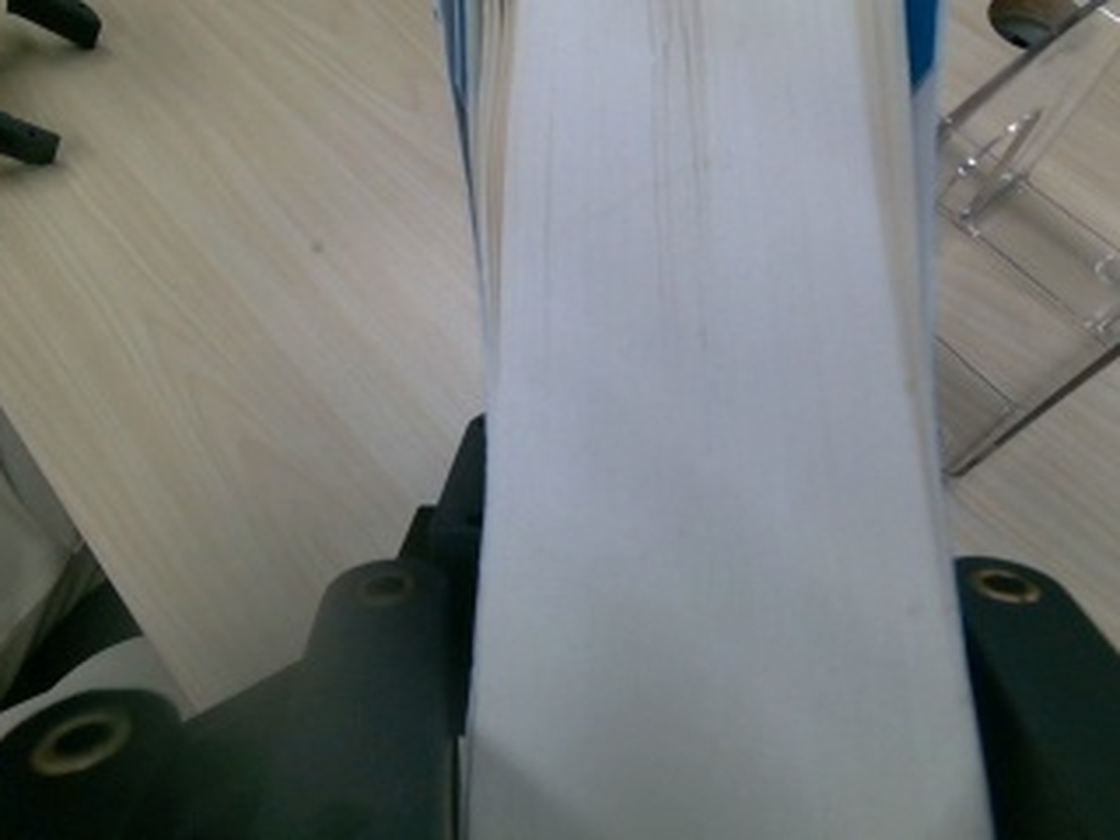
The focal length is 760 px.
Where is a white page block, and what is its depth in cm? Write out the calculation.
Position in the image: (715, 404)
Endpoints: (488, 422), (932, 418)
Size in pixels = √((932 − 488)² + (422 − 418)²) = 444 px
Real size ≈ 4.4 cm
Depth = focal length × real size ÷ size in pixels = 760 × 4.4 ÷ 444 = 7.5 cm
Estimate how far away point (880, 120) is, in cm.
8.4
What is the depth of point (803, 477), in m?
0.072
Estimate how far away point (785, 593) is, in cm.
6.9
